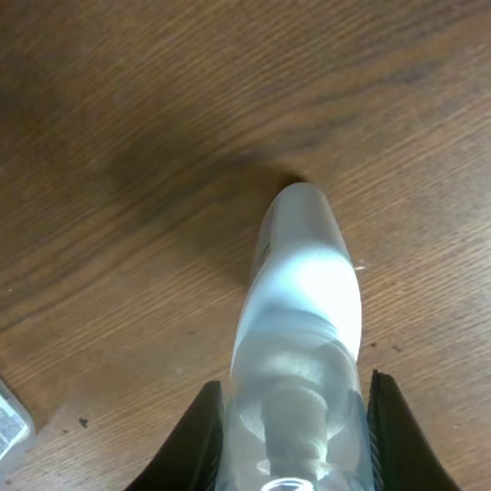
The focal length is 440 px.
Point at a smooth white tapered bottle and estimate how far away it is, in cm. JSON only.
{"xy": [296, 427], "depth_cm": 7.7}
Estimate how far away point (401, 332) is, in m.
0.21
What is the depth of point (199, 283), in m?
0.22
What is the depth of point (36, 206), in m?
0.21
